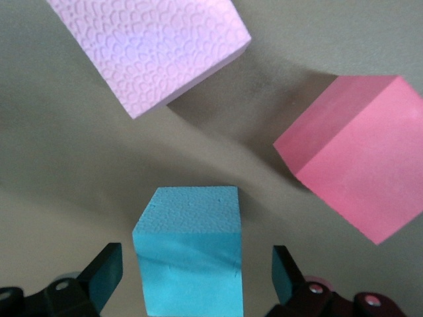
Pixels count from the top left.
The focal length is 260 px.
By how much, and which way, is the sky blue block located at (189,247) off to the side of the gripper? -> 3 millimetres to the left
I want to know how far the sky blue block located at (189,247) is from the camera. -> Around 135 millimetres
